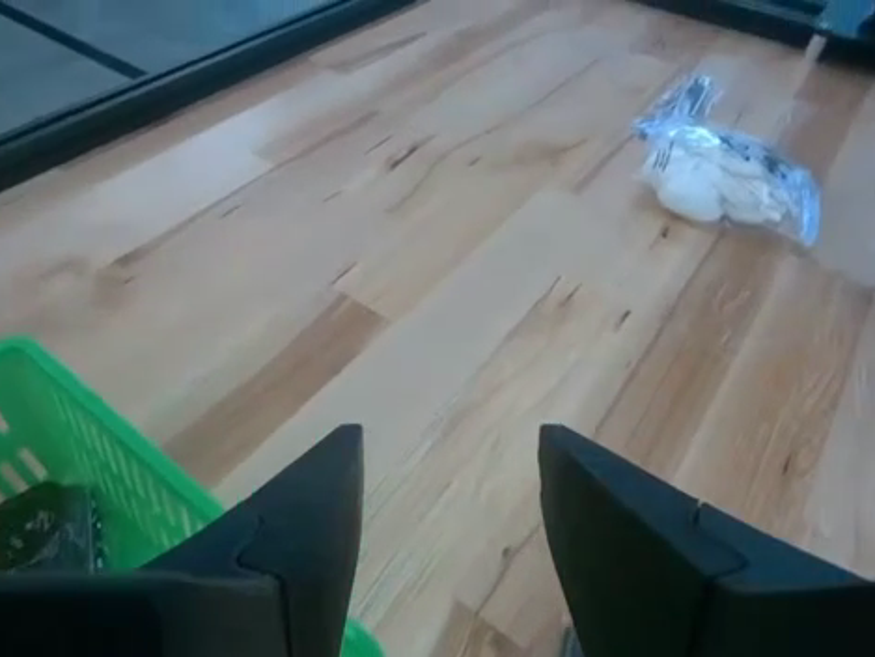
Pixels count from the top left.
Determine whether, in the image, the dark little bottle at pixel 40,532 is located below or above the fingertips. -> below
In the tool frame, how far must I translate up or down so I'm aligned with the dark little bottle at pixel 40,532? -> 68 millimeters down
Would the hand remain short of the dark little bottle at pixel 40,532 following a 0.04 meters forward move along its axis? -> yep
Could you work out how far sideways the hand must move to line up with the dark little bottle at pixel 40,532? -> 127 millimeters left
